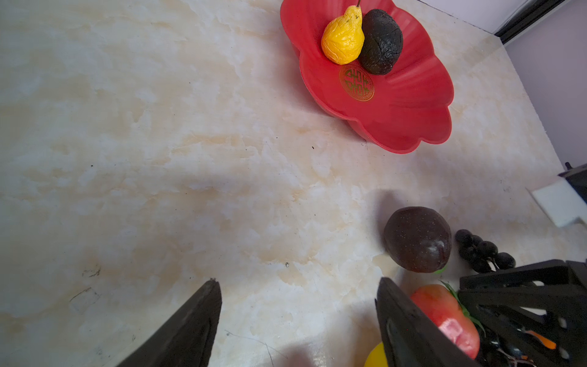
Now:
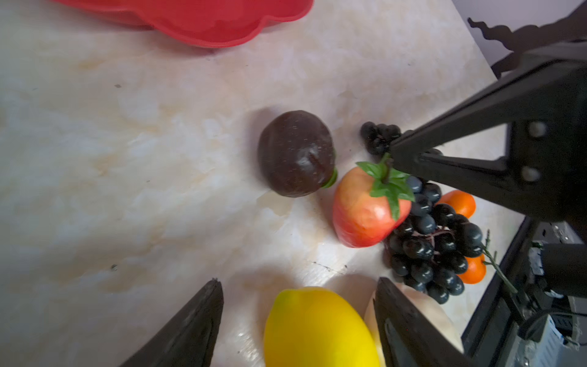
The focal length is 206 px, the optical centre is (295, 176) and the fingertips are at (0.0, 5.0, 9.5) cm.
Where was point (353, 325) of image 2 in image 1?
out of view
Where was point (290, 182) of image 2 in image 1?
[417, 259]
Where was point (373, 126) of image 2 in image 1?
[470, 235]
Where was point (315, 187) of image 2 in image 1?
[431, 271]
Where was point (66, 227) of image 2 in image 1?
[271, 226]
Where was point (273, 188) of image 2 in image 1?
[394, 256]
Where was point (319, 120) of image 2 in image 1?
[446, 223]
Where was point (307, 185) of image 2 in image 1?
[428, 267]
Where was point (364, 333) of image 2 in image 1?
out of view
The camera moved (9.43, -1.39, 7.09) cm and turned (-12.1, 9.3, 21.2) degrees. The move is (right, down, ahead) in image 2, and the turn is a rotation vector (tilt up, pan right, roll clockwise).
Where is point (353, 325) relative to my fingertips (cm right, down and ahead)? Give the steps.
Same point in image 1: out of view, so can't triangulate
Depth ≈ 12.0 cm
Right of the camera ≈ 3.3 cm
Down from the camera ≈ 8.2 cm
From the fingertips = (right, down, depth) - fingertips = (3.3, 8.2, 12.0) - (0.0, 5.0, 9.5) = (3.3, 3.2, 2.5) cm
Between the fingers? no
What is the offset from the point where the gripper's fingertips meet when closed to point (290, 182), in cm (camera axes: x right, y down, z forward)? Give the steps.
Same point in image 1: (417, 259)
Lens distortion: small
Corrected for the turn = (417, 259) rotated by (12.1, -9.3, -21.2) degrees = (384, 171)
Disparity in x = 384 - 290 = 94 px
Pixels from centre = 384 - 295 = 89 px
Depth = (focal length × move right - pixels from centre × move ahead) / disparity = (206 × 9.43 - 89 × 7.09) / 94 = (1942.58 - 631.01) / 94 = 1311.57 / 94 = 14.0 cm
Right of the camera = (x - centre x) × depth / focal length = (290 - 295) × 14.0 / 206 = -0.3 cm
Down from the camera = (y - centre y) × depth / focal length = (182 - 176) × 14.0 / 206 = 0.4 cm
From the fingertips = (right, down, depth) - fingertips = (-0.3, 0.4, 14.0) - (0.0, 5.0, 9.5) = (-0.3, -4.6, 4.5) cm
Between the fingers? no
